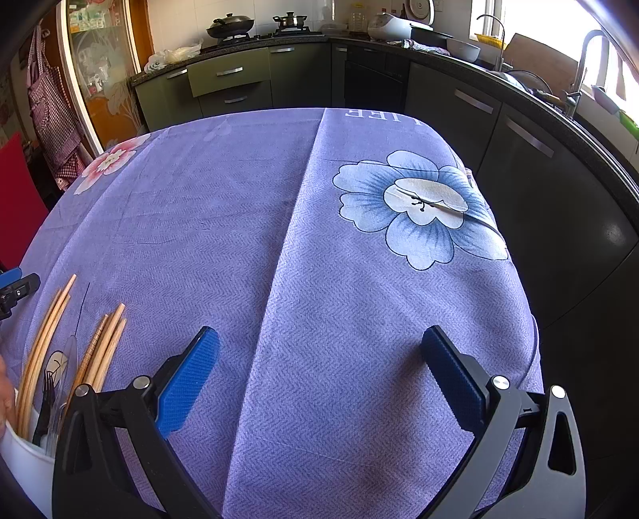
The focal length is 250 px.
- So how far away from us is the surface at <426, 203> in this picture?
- 16.9 cm.
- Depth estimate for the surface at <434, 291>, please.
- 12.7 cm.
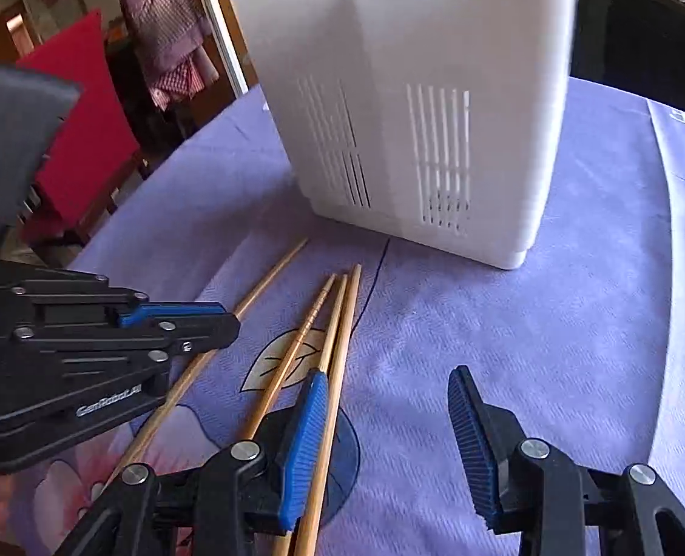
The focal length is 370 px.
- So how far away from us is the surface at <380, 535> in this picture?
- 11.6 cm.
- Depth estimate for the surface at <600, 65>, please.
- 99.2 cm.
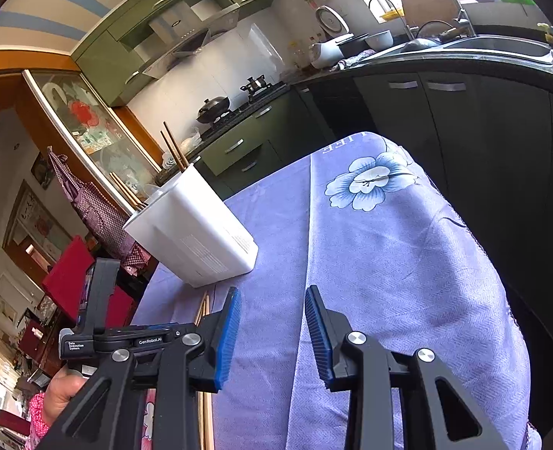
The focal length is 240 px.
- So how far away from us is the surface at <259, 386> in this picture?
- 18.1 cm.
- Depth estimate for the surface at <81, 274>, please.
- 94.6 cm.
